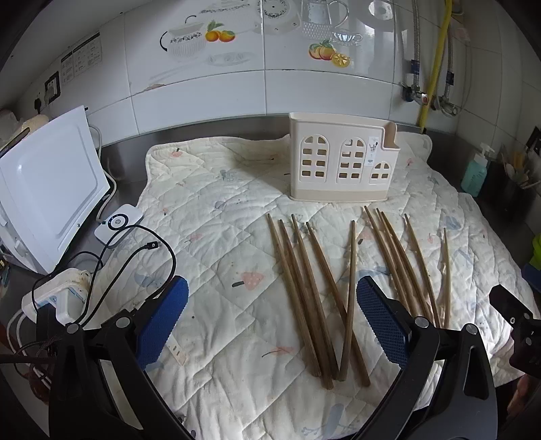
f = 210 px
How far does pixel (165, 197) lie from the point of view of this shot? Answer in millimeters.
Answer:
382 mm
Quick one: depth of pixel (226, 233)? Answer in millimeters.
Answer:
301 mm
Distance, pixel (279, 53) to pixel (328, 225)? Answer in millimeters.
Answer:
375 mm
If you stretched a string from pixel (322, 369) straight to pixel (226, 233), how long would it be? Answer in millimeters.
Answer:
222 mm
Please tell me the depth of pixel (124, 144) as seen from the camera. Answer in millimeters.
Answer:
417 mm
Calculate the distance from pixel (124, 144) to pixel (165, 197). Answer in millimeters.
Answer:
230 mm
